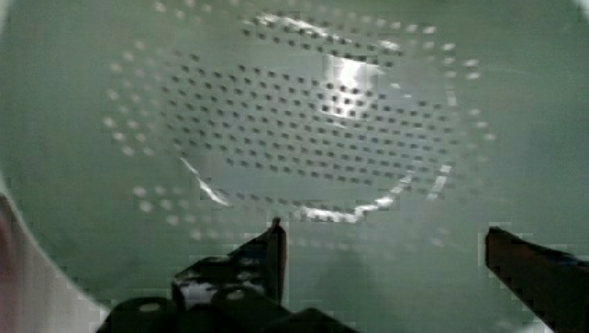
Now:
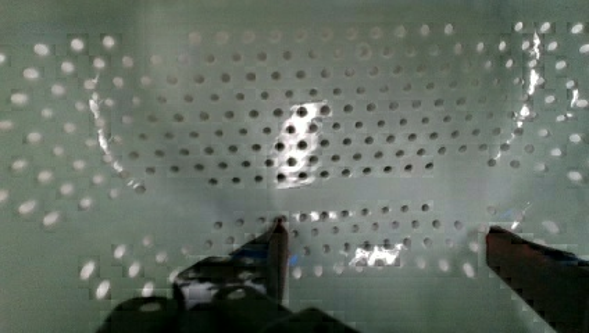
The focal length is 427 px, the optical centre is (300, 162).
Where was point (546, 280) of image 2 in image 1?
on the gripper
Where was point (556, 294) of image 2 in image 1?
on the gripper
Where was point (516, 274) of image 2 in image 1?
on the gripper
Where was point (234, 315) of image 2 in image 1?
on the gripper
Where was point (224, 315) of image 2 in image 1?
on the gripper
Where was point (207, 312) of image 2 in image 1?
on the gripper
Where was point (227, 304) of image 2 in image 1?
on the gripper
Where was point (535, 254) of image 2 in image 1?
on the gripper
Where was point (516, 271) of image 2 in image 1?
on the gripper
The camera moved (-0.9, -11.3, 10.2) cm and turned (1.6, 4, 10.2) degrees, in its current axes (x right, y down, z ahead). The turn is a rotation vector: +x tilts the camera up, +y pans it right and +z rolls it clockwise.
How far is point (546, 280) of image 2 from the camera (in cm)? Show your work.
Match in image 1: it moves with the camera, so can't triangulate
Depth ≈ 13.2 cm
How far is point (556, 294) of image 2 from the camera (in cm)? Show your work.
Match in image 1: it moves with the camera, so can't triangulate
Depth ≈ 12.7 cm
